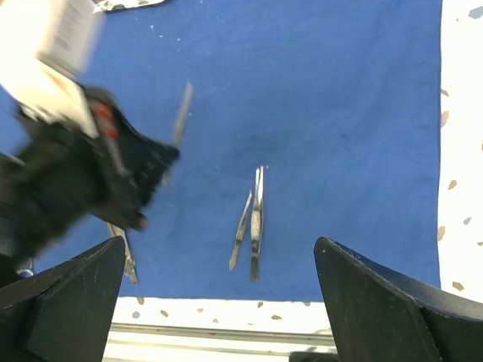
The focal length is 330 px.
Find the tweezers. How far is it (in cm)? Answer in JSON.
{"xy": [260, 174], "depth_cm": 37.7}
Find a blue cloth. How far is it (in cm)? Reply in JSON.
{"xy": [318, 88], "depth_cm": 34.7}
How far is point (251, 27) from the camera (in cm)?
35.6
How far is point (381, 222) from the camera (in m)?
0.354
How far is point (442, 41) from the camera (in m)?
0.319
